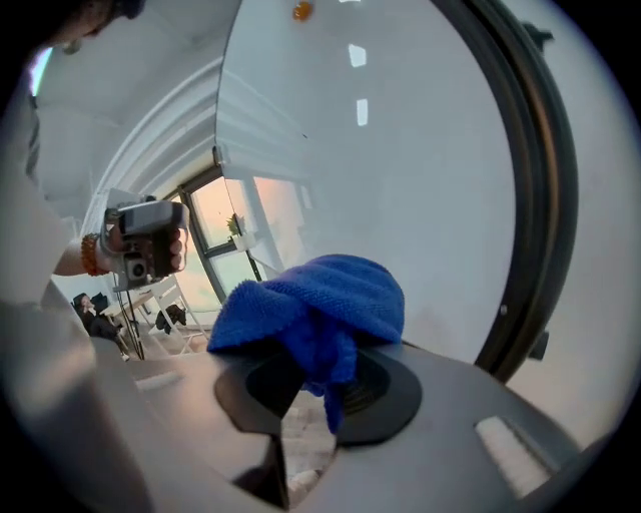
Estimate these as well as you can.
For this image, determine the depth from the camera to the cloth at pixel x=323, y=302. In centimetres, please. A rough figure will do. 8 cm
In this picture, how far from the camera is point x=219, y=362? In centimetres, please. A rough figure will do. 6 cm
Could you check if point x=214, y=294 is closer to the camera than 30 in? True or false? False
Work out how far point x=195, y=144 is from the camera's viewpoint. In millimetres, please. 986 mm
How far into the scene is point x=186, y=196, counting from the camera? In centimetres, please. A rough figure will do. 143 cm
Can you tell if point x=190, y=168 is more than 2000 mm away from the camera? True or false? False
